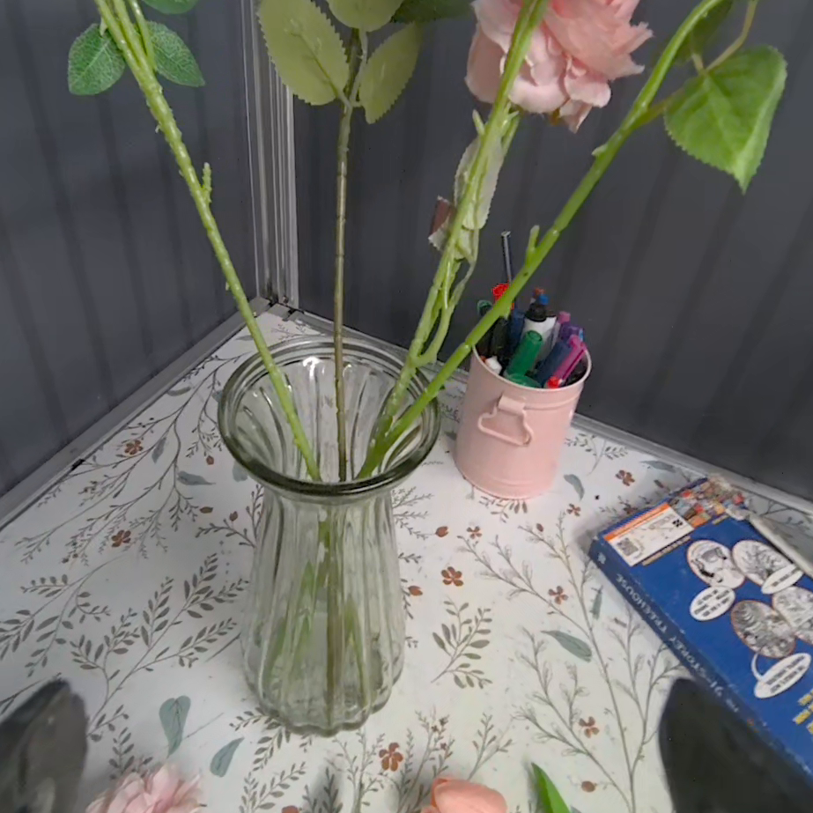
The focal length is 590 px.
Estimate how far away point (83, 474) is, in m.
0.504
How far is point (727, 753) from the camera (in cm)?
7.8
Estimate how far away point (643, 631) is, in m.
0.422
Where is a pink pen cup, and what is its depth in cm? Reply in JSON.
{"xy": [510, 437], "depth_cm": 46.3}
